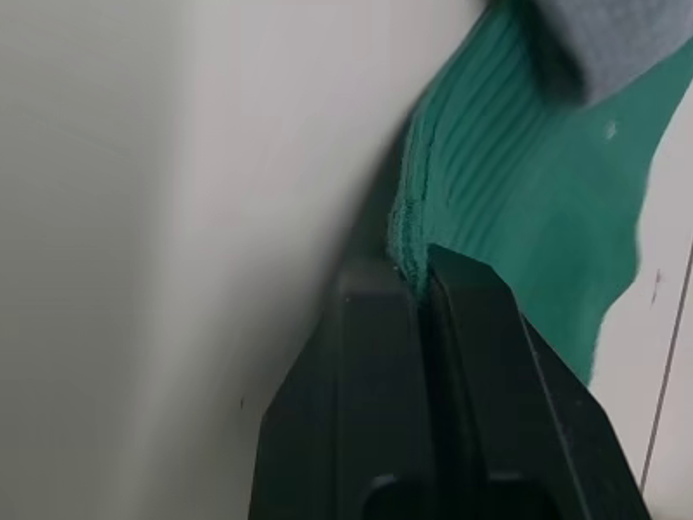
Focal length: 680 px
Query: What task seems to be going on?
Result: Picking up or handling laundry
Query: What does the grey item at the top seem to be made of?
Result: Soft knitted fabric
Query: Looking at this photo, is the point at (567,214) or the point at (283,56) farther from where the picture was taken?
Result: the point at (567,214)
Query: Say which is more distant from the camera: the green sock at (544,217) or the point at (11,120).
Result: the green sock at (544,217)
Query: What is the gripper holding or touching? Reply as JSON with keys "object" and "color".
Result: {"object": "ribbed fabric item, likely a sock", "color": "green"}
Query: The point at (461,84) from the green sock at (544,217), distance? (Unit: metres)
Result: 0.040 m
